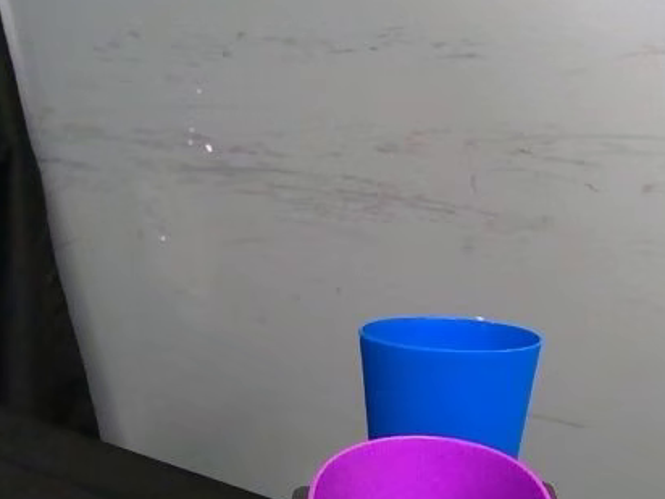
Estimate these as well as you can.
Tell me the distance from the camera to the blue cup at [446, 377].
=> 21.0 centimetres
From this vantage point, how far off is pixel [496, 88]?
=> 53.7 centimetres
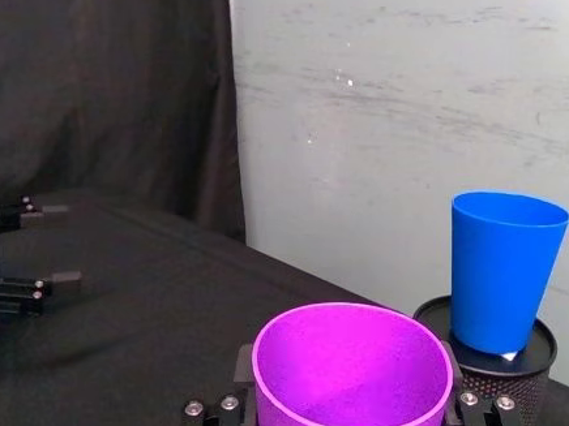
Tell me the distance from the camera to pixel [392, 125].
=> 78.2 centimetres
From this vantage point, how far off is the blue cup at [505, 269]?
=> 26.6 centimetres
